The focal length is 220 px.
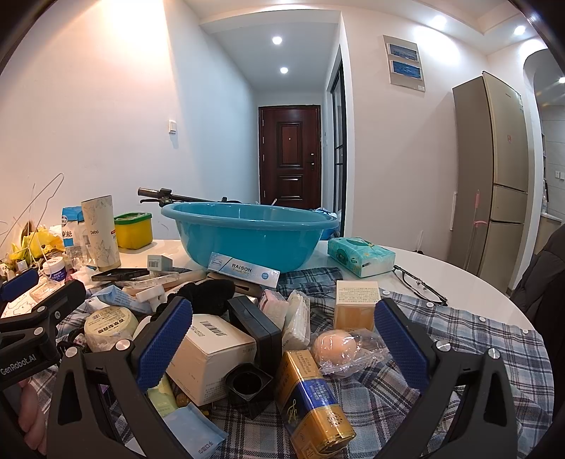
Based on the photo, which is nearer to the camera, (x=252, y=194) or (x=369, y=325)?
(x=369, y=325)

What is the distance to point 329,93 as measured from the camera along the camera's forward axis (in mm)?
2719

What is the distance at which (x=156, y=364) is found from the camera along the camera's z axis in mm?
64

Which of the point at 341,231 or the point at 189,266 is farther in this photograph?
the point at 341,231

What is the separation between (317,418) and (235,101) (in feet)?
9.969

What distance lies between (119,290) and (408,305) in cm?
39.0

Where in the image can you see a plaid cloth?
[469, 329]

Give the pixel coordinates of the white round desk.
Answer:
(469, 279)

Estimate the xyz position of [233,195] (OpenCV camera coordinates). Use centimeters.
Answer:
(-60.7, -50.5, 266.8)

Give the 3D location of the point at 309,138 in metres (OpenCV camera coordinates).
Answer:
(0.529, -1.846, 3.815)

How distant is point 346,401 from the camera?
5.47 inches

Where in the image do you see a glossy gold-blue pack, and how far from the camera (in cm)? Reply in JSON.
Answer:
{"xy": [313, 399], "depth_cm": 10.6}

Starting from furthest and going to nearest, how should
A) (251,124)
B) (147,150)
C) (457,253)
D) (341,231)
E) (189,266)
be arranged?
(251,124)
(341,231)
(457,253)
(147,150)
(189,266)

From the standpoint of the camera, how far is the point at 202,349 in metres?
0.125

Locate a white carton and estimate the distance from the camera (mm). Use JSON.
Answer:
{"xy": [208, 357], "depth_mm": 122}

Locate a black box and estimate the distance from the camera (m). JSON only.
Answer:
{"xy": [260, 327], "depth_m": 0.158}

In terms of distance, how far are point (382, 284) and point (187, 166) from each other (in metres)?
1.606

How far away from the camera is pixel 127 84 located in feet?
2.325

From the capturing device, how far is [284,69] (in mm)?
2489

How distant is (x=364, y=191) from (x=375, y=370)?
57.51 inches

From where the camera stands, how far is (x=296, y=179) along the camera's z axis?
4.085 meters

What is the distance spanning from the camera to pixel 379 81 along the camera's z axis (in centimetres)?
118.7
